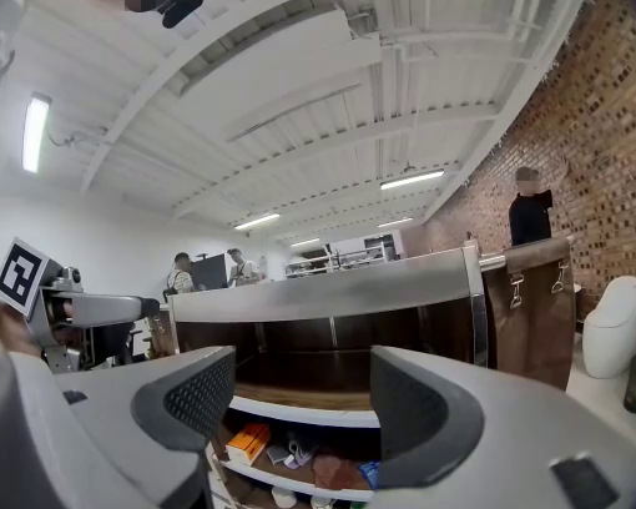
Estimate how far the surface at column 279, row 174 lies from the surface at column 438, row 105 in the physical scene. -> Straight line: 266.9 cm.
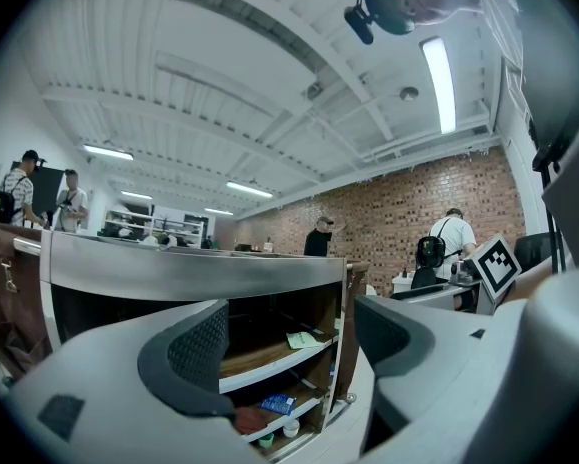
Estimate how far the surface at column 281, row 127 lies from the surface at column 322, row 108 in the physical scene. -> Straight line: 70.4 cm.
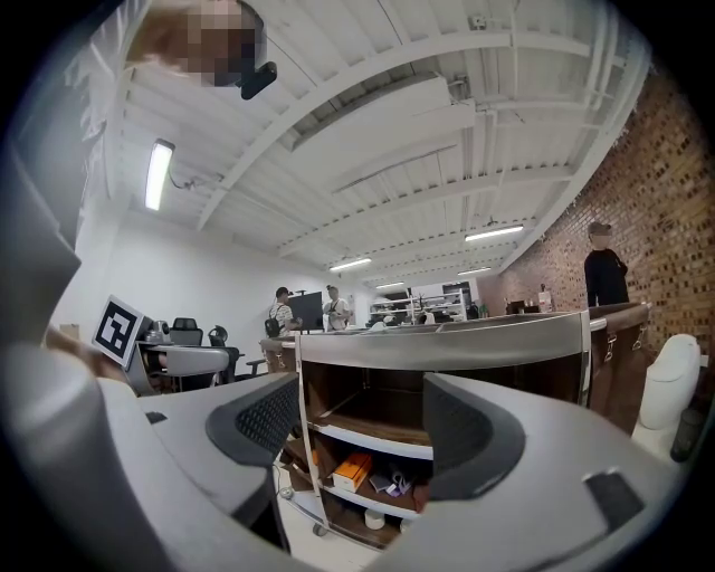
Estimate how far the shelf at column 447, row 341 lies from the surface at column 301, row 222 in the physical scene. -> Straight line: 318.7 cm.
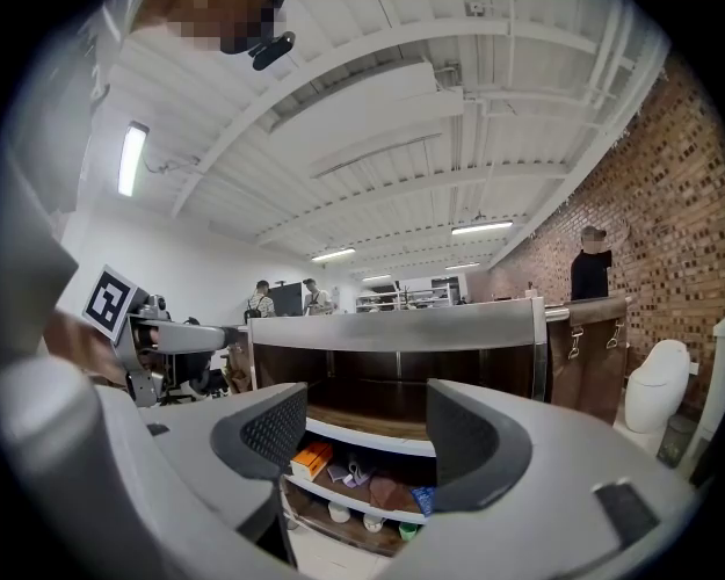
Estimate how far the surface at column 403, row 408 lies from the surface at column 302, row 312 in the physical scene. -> Straight line: 281.8 cm.
